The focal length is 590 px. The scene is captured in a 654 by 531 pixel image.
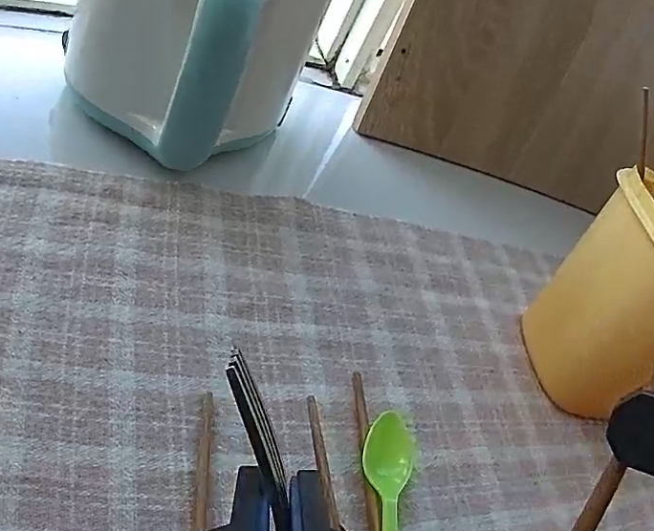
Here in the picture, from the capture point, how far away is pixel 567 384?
13.89 inches

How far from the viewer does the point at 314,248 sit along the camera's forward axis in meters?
0.37

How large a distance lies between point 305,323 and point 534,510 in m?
0.17

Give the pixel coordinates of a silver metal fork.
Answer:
[256,417]

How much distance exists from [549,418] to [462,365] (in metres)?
0.07

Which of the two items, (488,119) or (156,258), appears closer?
(156,258)

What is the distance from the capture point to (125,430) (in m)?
0.23

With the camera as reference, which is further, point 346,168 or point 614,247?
point 346,168

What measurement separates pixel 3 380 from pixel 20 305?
0.04m

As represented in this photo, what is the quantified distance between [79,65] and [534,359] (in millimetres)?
361

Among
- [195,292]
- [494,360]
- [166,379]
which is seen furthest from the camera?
[494,360]

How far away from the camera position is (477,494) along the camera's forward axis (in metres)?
0.29

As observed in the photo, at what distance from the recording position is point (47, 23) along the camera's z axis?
448 millimetres

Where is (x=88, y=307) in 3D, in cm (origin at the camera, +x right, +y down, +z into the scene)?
(-11.5, 1.9, 26.7)

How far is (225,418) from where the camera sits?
25.8 cm

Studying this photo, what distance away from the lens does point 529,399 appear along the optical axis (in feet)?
1.17

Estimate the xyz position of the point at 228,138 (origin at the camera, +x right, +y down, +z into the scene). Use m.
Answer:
(-0.063, -0.084, 0.379)

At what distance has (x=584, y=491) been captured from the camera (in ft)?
1.05
